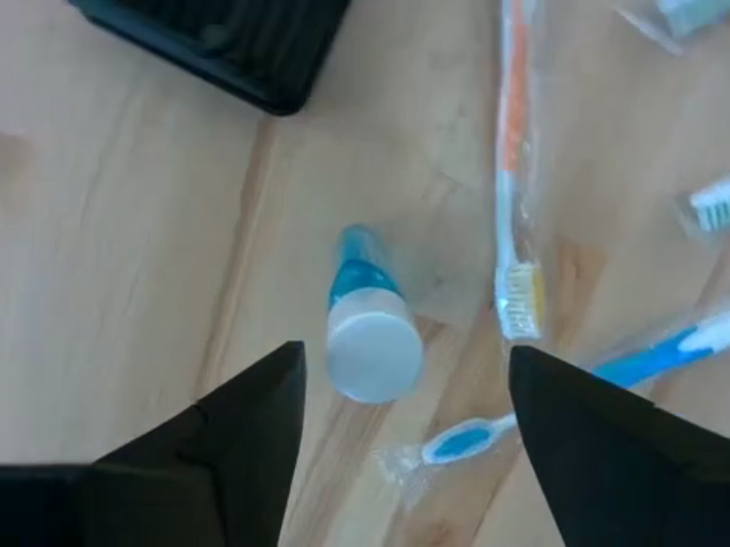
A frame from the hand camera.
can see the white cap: Yes.
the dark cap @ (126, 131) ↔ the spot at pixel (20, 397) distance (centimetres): No dark cap in this image.
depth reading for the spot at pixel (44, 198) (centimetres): 18
